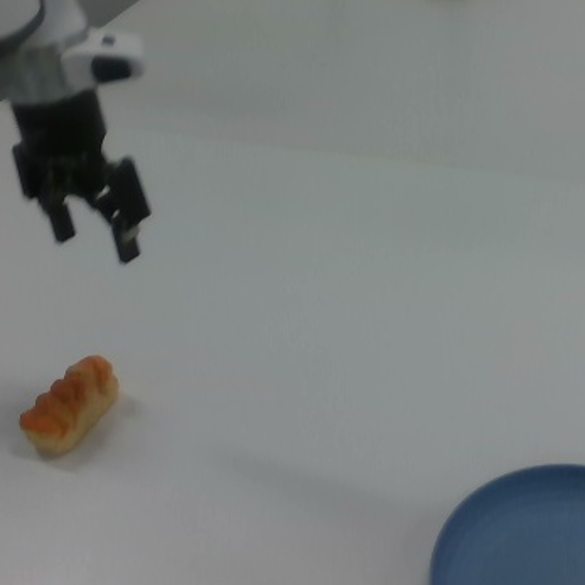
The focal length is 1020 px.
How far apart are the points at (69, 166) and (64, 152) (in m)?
0.032
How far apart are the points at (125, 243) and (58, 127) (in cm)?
12.4
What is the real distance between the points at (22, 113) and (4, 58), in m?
0.054
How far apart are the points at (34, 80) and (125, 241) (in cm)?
16.9
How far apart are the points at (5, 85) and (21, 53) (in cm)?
3.7
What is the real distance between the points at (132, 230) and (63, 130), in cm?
11.2
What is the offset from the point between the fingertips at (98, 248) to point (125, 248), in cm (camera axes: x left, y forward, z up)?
-3.3, -4.3, 0.2
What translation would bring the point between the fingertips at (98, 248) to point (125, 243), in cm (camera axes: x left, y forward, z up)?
-3.4, -4.7, 0.7
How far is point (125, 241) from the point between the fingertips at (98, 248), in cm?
6.0
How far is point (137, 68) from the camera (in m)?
0.864
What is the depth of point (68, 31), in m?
0.845
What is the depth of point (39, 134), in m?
0.876
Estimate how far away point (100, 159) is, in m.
0.906
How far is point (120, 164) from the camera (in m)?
0.886
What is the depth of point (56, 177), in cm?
92.9
